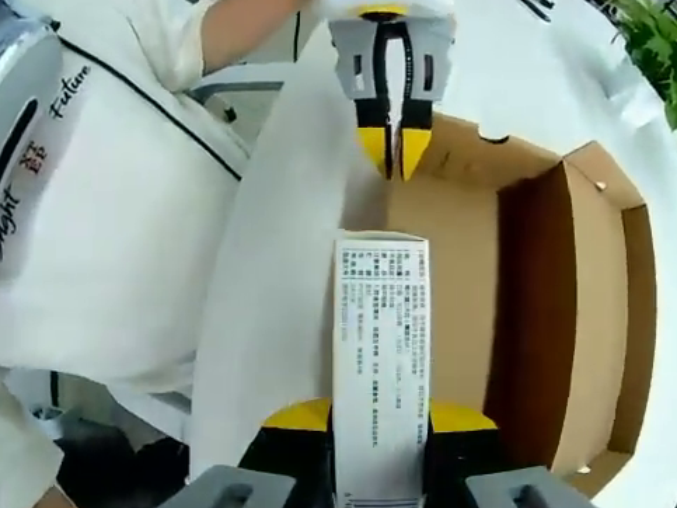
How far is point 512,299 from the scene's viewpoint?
0.252m

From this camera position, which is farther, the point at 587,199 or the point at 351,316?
the point at 587,199

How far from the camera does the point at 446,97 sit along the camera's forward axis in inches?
12.84

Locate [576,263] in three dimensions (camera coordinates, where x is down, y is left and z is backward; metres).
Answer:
(0.005, -0.187, -0.178)

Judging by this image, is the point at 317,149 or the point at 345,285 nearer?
the point at 345,285

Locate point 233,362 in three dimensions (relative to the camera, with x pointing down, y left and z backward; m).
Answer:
(0.096, 0.097, -0.242)

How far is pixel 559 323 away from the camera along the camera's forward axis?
0.181 meters

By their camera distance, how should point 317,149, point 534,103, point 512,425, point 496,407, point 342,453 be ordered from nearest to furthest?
point 342,453
point 512,425
point 496,407
point 317,149
point 534,103

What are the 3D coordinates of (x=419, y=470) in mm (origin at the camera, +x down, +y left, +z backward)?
(66, -23, -69)

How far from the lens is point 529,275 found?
236mm

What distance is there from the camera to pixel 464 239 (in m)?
0.274

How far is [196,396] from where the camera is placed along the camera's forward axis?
0.231 metres

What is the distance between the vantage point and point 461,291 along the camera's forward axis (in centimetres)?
26.1

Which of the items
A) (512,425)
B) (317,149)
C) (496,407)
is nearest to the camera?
(512,425)

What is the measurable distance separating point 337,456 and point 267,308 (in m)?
0.194

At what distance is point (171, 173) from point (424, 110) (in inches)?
8.44

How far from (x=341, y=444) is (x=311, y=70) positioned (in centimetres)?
39.1

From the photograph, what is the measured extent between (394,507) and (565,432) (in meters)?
0.186

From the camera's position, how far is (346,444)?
7.3 centimetres

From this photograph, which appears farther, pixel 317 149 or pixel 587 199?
pixel 317 149

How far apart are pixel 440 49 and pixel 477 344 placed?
0.250 metres

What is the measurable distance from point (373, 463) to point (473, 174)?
272 mm

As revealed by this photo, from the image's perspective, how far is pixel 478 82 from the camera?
0.341 m
